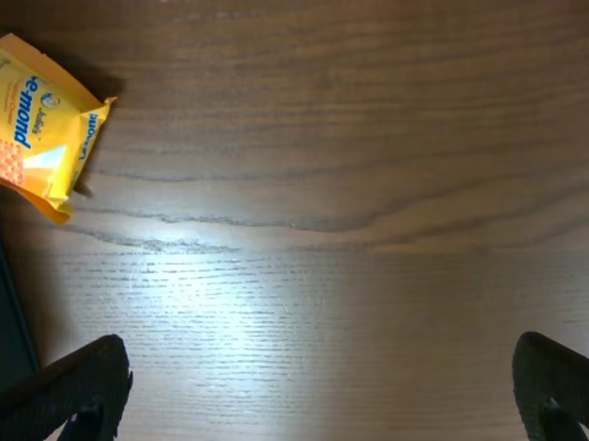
Which way is the crinkled yellow snack packet from the fingertips, left or right, and how far? Reply in plain English.

13.8 cm to the left or so.

How far is the crinkled yellow snack packet from me, looking through this camera? Reply in plain English.

Roughly 19.7 cm.

Is it an upward or downward move in the gripper's image to point at the crinkled yellow snack packet? Reply in plain English.

That's a move up.

